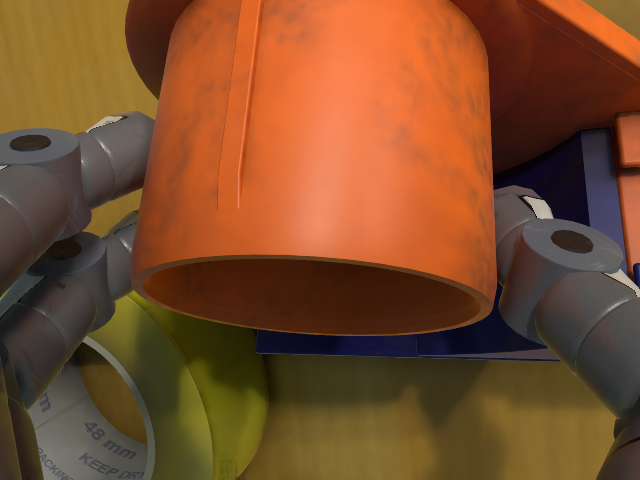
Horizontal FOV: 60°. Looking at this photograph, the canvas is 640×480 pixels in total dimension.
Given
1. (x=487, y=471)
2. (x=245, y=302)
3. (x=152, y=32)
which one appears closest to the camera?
(x=152, y=32)

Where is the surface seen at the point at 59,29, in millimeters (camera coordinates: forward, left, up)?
(238, 112, 90)

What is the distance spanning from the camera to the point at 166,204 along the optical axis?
0.09 m

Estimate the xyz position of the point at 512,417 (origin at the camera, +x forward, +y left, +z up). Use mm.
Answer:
(205, -71, -66)

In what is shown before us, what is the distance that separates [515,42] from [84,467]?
0.24m

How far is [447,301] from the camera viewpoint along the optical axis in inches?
4.94

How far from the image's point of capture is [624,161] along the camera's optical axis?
0.431 feet

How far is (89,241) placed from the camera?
0.12m

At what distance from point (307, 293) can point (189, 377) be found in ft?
0.23

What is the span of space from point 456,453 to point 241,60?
18.0cm

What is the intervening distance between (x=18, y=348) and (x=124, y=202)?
6.38 inches

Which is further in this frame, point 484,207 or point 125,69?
point 125,69

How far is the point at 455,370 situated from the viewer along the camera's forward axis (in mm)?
208

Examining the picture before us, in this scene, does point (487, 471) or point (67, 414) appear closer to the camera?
point (487, 471)

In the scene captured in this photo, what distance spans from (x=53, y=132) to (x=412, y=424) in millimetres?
172

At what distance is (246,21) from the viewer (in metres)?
0.09

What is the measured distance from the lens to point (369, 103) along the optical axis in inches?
3.47

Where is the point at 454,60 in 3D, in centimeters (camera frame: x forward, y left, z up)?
(10.0, -2.4, 3.2)

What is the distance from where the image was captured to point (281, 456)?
24.3 cm

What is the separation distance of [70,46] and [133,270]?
0.18 m

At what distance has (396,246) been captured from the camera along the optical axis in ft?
0.27

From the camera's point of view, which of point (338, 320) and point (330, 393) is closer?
point (338, 320)

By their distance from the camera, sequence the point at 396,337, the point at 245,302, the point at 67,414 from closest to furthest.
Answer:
the point at 245,302 < the point at 396,337 < the point at 67,414
